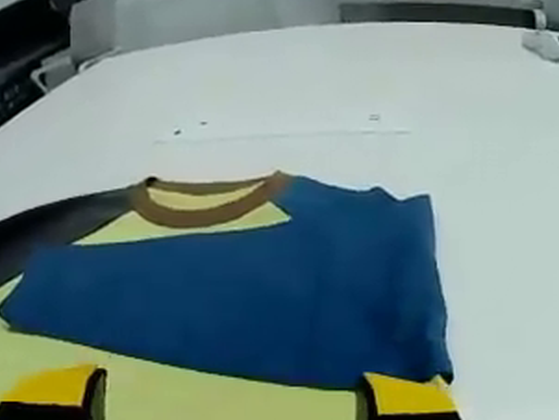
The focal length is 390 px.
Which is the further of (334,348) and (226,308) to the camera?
(226,308)

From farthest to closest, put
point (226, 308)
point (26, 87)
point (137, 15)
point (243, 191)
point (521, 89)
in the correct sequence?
point (26, 87)
point (137, 15)
point (521, 89)
point (243, 191)
point (226, 308)

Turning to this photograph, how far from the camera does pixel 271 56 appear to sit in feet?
2.27

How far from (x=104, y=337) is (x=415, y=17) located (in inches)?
96.09

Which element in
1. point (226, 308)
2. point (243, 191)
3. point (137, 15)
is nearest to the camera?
point (226, 308)

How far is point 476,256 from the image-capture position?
0.778ft

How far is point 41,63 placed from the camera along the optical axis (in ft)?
6.45

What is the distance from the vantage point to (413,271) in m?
0.22

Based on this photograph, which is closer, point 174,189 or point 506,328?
point 506,328

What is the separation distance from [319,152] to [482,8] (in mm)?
2306

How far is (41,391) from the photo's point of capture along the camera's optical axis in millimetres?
75

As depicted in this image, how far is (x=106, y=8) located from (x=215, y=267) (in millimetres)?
2141

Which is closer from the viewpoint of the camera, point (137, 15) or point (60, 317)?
point (60, 317)

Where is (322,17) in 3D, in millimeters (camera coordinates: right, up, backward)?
(319, 1251, -2341)

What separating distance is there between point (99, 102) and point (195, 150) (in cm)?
34.4

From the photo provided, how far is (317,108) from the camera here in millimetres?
458

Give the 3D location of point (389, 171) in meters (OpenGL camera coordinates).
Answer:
(0.096, 0.033, -0.329)

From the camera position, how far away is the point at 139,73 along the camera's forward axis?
752 mm

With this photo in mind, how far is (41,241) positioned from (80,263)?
0.07 meters

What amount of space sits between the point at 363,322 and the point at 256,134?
269 mm

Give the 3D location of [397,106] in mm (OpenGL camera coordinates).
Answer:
(142, 121, -441)

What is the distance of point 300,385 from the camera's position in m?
0.18

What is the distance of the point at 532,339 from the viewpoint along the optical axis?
17.9cm
